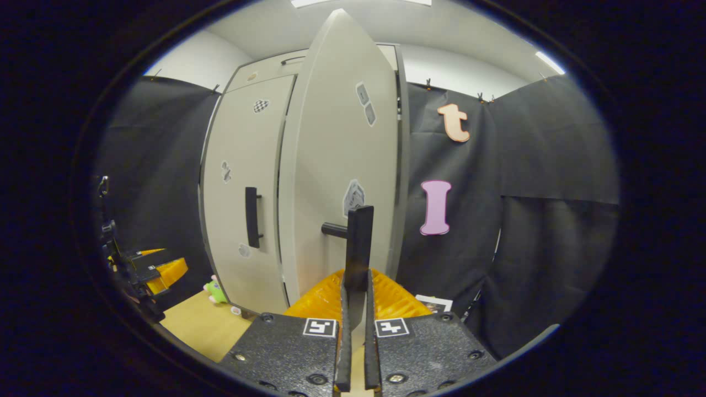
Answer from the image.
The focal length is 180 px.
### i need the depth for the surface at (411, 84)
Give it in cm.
33.8

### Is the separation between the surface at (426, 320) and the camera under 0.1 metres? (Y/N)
Y

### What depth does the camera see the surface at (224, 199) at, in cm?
15.6

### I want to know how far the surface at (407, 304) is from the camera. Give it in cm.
8.4

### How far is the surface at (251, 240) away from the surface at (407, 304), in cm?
14.2

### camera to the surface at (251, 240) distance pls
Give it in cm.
14.1

